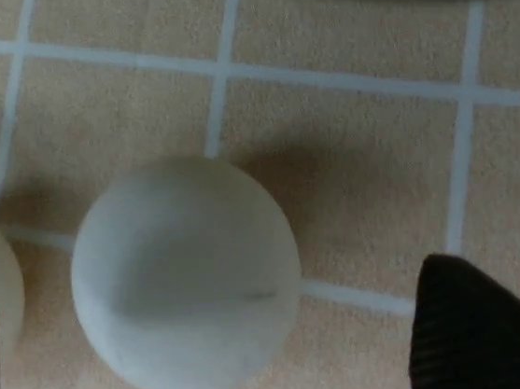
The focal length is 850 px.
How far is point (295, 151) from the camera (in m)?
0.17
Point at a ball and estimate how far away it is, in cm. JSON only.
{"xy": [185, 260], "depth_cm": 13.3}
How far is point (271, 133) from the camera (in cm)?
16.9
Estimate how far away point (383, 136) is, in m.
0.16
